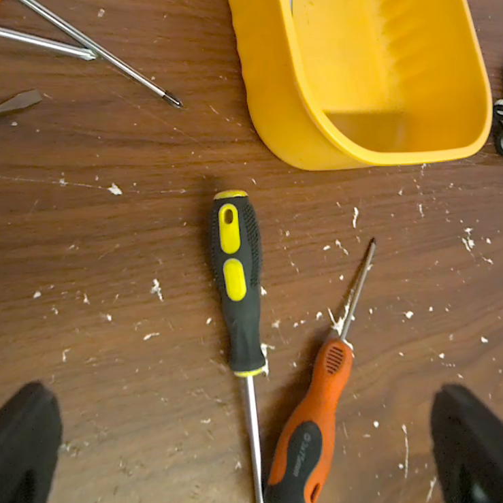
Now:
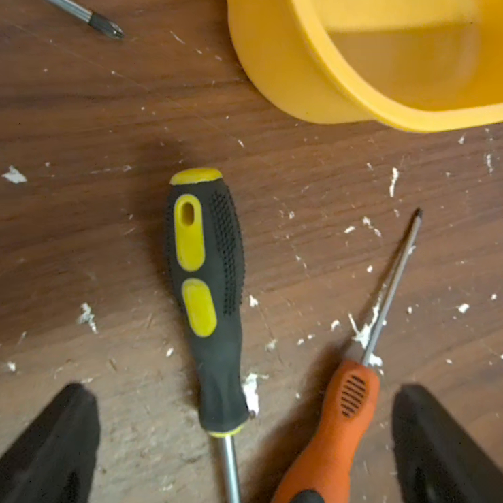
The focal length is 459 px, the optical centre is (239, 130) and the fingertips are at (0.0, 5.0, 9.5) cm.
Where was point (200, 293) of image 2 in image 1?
[236, 268]
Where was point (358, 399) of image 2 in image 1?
[338, 362]
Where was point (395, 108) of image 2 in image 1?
[360, 150]
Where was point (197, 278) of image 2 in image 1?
[234, 258]
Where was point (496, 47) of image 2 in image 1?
[418, 126]
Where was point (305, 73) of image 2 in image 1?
[302, 128]
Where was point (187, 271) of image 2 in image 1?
[227, 254]
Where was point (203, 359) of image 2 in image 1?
[236, 318]
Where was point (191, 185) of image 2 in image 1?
[230, 198]
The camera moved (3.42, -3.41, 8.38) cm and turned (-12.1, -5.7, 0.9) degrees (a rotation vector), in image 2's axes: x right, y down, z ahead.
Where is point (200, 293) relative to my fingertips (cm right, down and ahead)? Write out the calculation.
Same point in image 1: (236, 268)
Lens distortion: small
Corrected for the turn = (236, 268) rotated by (12.1, 5.7, -0.9) degrees = (283, 167)
Parallax in y = 167 - 293 = -126 px
Pixels from centre = 167 - 130 = 37 px
Depth = (focal length * move down - pixels from centre * move ahead) / parallax = (459 * (-3.41) - 37 * 8.38) / (-126) = (-1565.19 - 310.06) / (-126) = -1875.25 / (-126) = 14.9 cm
Right of the camera ~ -1.3 cm
Down from the camera ~ 4.9 cm
Offset = (right, down, depth) - fingertips = (-1.3, 4.9, 14.9) - (0.0, 5.0, 9.5) = (-1.3, -0.1, 5.4) cm
Would closing now pinch that exact spot? no
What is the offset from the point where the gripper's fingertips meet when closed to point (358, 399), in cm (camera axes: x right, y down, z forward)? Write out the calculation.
Same point in image 1: (338, 362)
Lens distortion: small
Corrected for the turn = (338, 362) rotated by (12.1, 5.7, -0.9) degrees = (380, 253)
Parallax in y = 253 - 399 = -146 px
Pixels from centre = 253 - 130 = 123 px
Depth = (focal length * move down - pixels from centre * move ahead) / parallax = (459 * (-3.41) - 123 * 8.38) / (-146) = (-1565.19 - 1030.74) / (-146) = -2595.93 / (-146) = 17.8 cm
Right of the camera ~ 4.6 cm
Down from the camera ~ 9.7 cm
Offset = (right, down, depth) - fingertips = (4.6, 9.7, 17.8) - (0.0, 5.0, 9.5) = (4.6, 4.7, 8.3) cm
Would closing now pinch that exact spot? no
